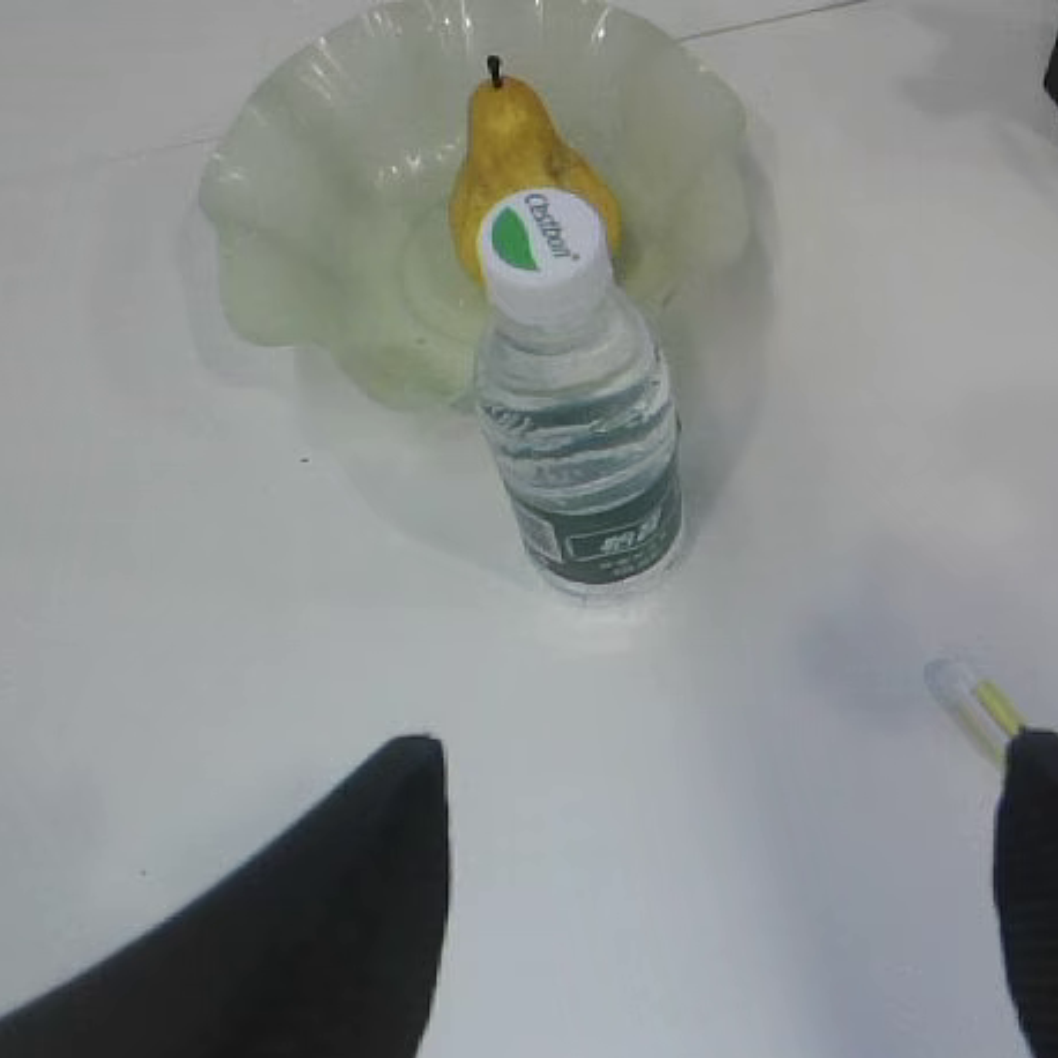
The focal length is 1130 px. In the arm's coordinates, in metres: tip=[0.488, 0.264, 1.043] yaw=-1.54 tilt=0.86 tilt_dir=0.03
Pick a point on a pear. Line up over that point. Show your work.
Pear: pixel (523, 167)
Spot straight below the gripper: (703, 1024)
Error right in the picture ≈ -0.072 m
Error up in the picture ≈ 0.292 m
Picture right, in the arm's axes = (cos(yaw), sin(yaw)) = (cos(-1.54), sin(-1.54)) = (0.031, -1.000)
Picture up, in the arm's axes = (-sin(yaw), cos(yaw)) = (1.000, 0.031)
Move = error right × picture right + error up × picture up = -0.072 × (0.031, -1.000) + 0.292 × (1.000, 0.031) = (0.290, 0.081) m
Target = tip + move = (0.488, 0.264) + (0.290, 0.081) = (0.778, 0.345) m
Distance to move = √(0.290² + 0.081²) = 0.301 m
Lined up already (within 0.02 m)? 0.301 ≥ 0.02, so no
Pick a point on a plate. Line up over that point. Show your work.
Plate: pixel (285, 222)
Spot straight below the gripper: (703, 1024)
Error right in the picture ≈ -0.174 m
Error up in the picture ≈ 0.295 m
Picture right, in the arm's axes = (cos(yaw), sin(yaw)) = (cos(-1.54), sin(-1.54)) = (0.031, -1.000)
Picture up, in the arm's axes = (-sin(yaw), cos(yaw)) = (1.000, 0.031)
Move = error right × picture right + error up × picture up = -0.174 × (0.031, -1.000) + 0.295 × (1.000, 0.031) = (0.290, 0.183) m
Target = tip + move = (0.488, 0.264) + (0.290, 0.183) = (0.778, 0.447) m
Distance to move = √(0.290² + 0.183²) = 0.343 m
Lined up already (within 0.02 m)? 0.343 ≥ 0.02, so no
